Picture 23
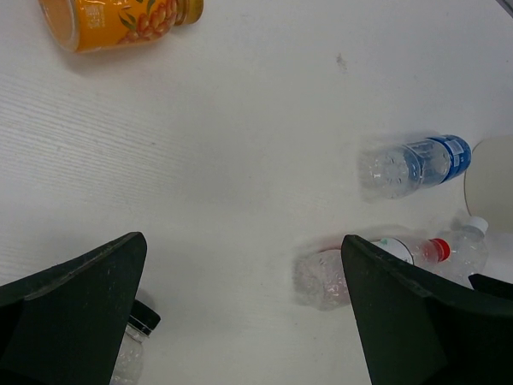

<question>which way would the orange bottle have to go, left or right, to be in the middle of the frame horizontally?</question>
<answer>right</answer>
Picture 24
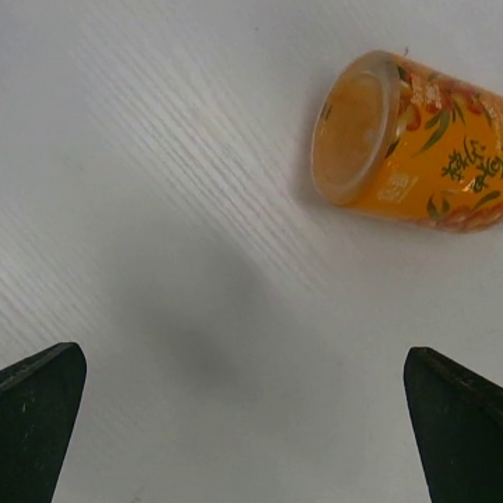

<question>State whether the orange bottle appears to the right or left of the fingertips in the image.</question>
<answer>right</answer>
